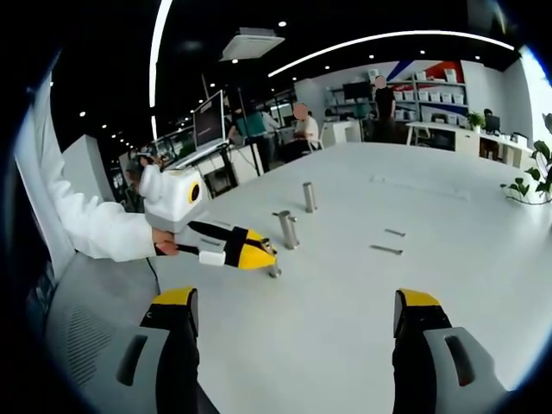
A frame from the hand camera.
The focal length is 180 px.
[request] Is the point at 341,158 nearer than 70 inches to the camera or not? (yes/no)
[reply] yes
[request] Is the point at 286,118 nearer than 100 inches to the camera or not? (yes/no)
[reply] no
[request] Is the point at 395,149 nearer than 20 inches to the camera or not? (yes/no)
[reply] no
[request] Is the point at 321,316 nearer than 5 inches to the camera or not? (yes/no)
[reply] no
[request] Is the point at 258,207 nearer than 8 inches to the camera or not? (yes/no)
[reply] no
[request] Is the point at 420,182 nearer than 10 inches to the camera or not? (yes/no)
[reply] no
